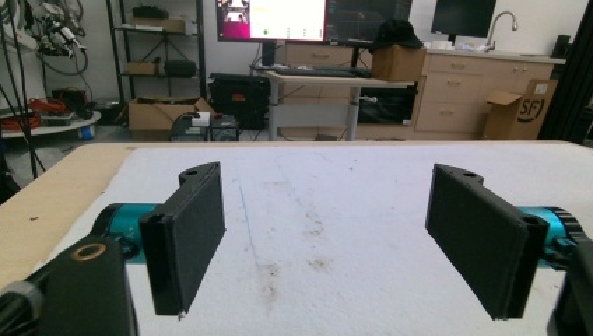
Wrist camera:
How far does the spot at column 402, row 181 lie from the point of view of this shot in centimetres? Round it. It's 37 centimetres away.
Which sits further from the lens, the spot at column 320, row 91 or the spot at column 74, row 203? The spot at column 320, row 91 is the farther one.
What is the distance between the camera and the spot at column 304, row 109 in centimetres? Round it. It's roughly 200 centimetres from the lens.
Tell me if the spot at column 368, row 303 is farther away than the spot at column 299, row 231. no
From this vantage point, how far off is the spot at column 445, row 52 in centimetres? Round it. Roughly 277 centimetres.
